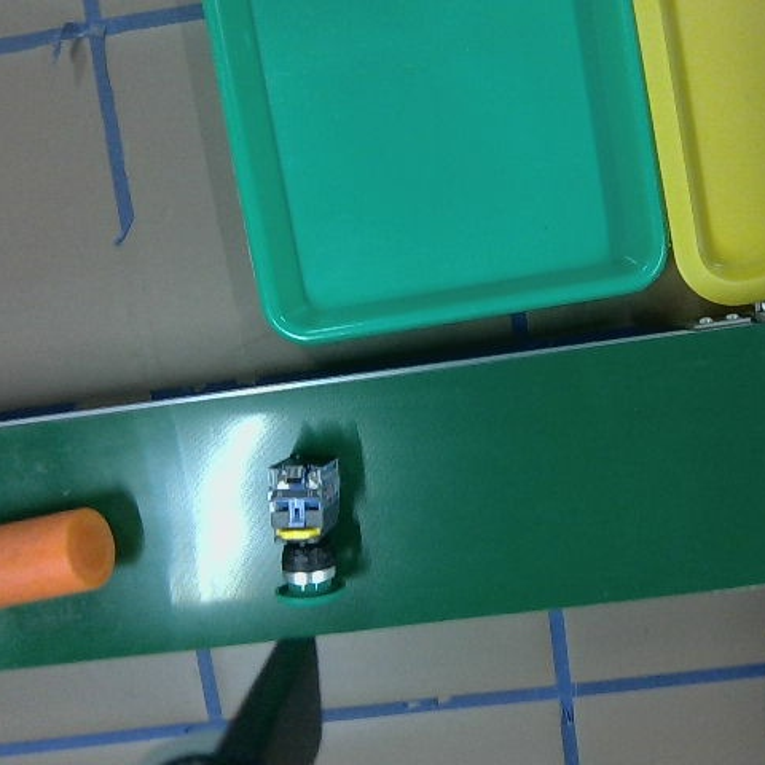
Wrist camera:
Operator: I need the approach-axis distance from the fingertips to the orange cylinder.
Robot: ~24.0 centimeters
Operator: Could you tell me how far to the left or right the orange cylinder is from the fingers?
Robot: 24.6 centimeters left
